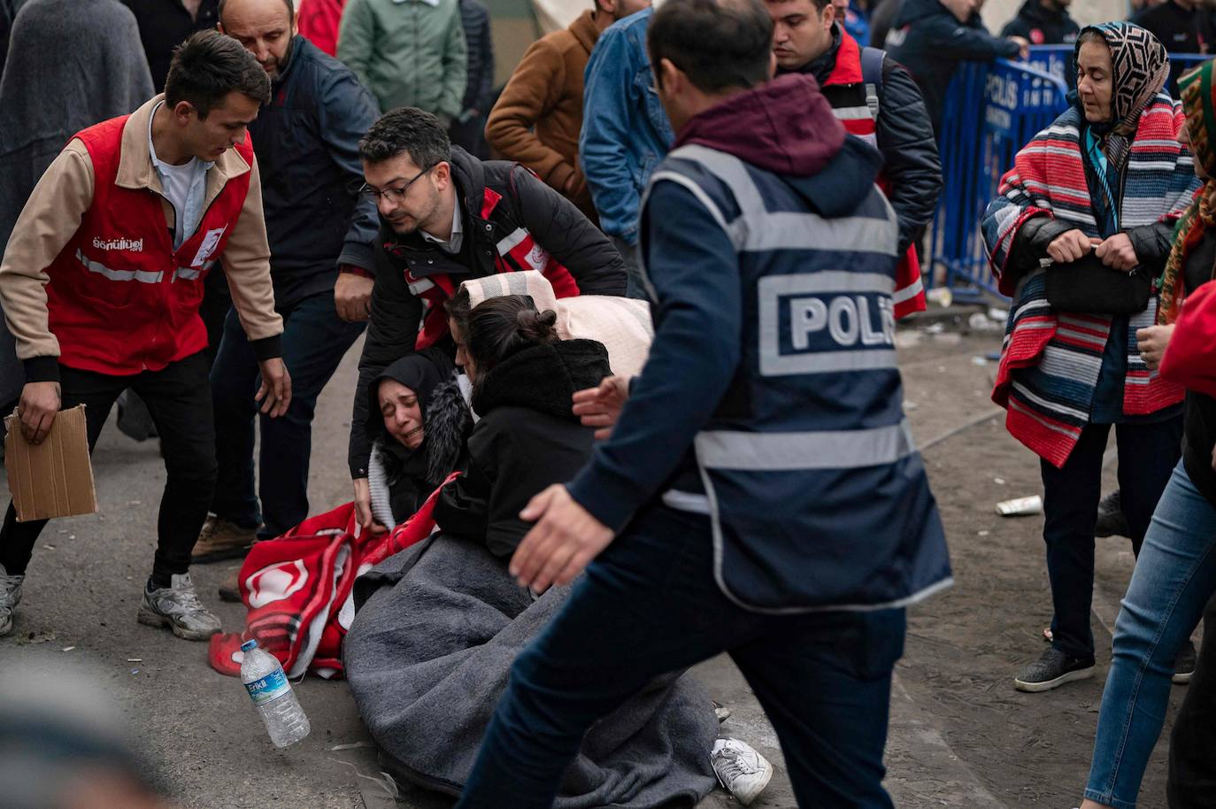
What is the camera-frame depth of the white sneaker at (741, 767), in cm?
365.8
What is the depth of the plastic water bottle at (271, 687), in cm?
378.9
